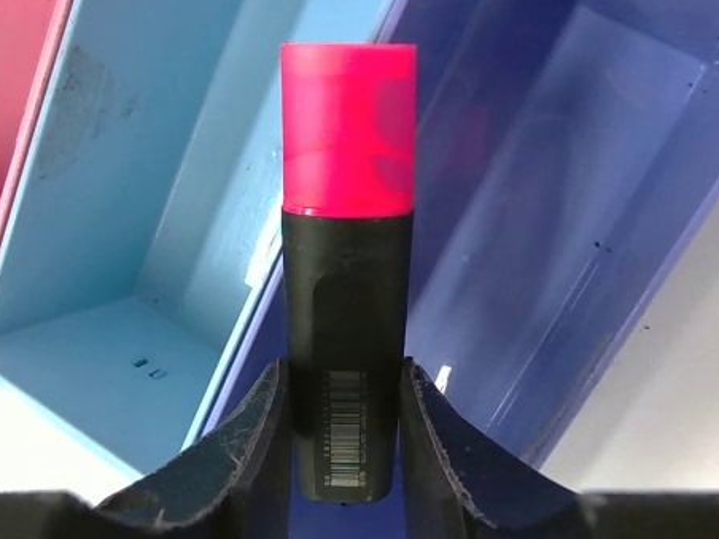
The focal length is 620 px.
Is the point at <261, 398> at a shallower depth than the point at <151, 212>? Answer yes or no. yes
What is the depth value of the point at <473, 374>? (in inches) The camera sees the point at <473, 374> at a depth of 8.1 inches.
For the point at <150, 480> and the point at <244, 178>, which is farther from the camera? From the camera's viewpoint, the farther of the point at <150, 480> and the point at <244, 178> is the point at <244, 178>.
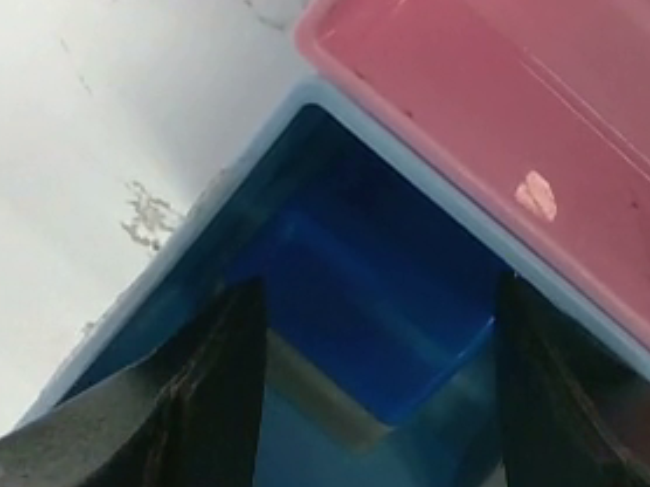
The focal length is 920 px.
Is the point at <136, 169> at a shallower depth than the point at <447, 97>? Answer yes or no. no
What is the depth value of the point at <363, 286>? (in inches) The camera sees the point at <363, 286> at a depth of 6.2 inches.
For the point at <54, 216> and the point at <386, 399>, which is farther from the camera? From the camera's viewpoint, the farther of the point at <54, 216> and the point at <386, 399> is the point at <54, 216>.
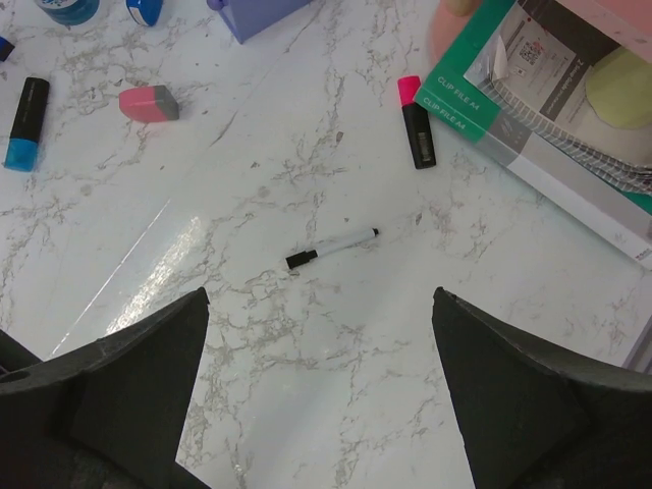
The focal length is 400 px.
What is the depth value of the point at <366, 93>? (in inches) The camera sees the point at <366, 93> at a depth of 18.2 inches.
